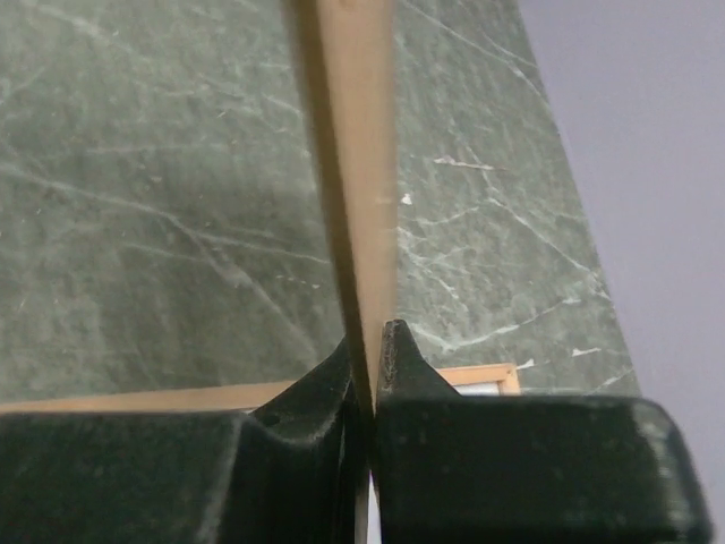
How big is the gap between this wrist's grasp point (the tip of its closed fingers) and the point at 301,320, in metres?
0.252

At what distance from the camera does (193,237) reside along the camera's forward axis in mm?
376

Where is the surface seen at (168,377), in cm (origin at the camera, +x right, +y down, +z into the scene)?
(-12.9, 7.1, 34.0)

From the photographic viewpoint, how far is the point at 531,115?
0.615 metres

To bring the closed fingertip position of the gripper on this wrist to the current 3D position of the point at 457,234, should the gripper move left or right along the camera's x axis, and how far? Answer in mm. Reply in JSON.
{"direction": "right", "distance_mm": 91}

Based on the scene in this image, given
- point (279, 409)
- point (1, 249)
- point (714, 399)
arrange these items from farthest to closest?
point (714, 399) → point (1, 249) → point (279, 409)

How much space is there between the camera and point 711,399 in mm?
486

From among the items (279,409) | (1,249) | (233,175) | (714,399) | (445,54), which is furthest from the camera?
(445,54)

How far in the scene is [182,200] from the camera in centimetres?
38.2

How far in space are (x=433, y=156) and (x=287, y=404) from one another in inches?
18.14

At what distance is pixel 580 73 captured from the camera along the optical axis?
0.606 m

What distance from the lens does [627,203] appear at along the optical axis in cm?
55.9

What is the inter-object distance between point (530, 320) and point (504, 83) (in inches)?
12.17

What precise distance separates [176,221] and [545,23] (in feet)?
1.853

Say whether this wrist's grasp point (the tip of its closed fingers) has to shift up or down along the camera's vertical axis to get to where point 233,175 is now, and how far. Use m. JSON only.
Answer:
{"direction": "up", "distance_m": 0.096}

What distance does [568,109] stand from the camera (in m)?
0.624

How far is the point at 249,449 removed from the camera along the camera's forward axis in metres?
0.036

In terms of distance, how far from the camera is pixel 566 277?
552mm

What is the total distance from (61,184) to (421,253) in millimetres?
290

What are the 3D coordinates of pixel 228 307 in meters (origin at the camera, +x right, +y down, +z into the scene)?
(-0.098, 0.026, 0.372)

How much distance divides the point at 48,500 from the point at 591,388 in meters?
0.567

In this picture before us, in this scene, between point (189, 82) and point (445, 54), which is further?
point (445, 54)

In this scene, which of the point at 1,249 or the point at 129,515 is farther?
the point at 1,249

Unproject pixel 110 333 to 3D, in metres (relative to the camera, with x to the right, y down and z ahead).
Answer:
(-0.164, 0.040, 0.333)

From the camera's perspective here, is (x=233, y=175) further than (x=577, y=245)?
No

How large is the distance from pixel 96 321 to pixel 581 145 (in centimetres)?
56.6

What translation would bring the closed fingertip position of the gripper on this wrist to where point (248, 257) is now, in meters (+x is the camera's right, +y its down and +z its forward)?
(-0.094, -0.029, 0.241)
